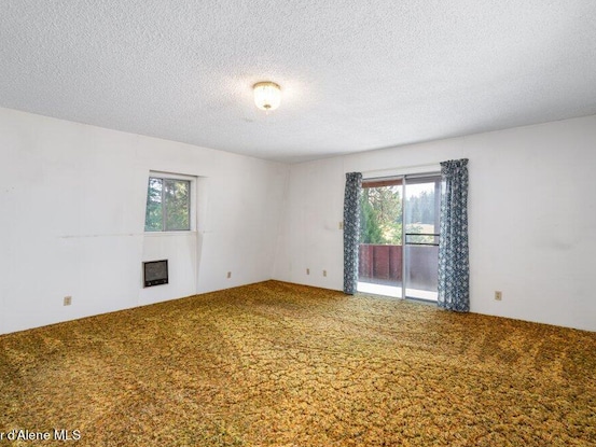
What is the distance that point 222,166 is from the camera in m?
5.30

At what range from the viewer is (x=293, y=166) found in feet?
20.7

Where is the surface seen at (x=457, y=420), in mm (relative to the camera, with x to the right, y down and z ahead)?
(1026, 1265, 1825)

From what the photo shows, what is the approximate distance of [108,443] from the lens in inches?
66.7

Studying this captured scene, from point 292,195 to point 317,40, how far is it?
14.2 feet

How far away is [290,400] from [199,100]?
2.88 meters

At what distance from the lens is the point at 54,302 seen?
3.66 metres

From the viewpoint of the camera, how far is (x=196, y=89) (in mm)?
2814

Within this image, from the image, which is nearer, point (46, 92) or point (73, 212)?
point (46, 92)

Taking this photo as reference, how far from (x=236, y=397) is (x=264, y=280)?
13.6 feet

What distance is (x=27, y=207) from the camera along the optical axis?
3.48 m

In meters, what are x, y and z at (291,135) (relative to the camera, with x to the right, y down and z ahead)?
(-0.08, -1.26, 4.18)

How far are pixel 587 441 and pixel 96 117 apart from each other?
5.21 meters

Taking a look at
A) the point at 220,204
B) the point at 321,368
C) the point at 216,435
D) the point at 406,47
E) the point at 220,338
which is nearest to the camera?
the point at 216,435

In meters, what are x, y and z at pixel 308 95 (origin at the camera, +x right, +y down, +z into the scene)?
(0.11, -1.25, 2.86)

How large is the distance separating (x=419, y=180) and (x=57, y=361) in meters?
4.98

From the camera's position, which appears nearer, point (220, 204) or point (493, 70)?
point (493, 70)

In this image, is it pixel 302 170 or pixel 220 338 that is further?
pixel 302 170

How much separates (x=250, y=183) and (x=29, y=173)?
3.14 meters

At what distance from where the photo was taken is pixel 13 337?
323 centimetres

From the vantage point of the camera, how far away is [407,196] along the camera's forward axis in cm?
479

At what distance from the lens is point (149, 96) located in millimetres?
2976

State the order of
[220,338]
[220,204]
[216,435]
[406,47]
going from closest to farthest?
[216,435], [406,47], [220,338], [220,204]
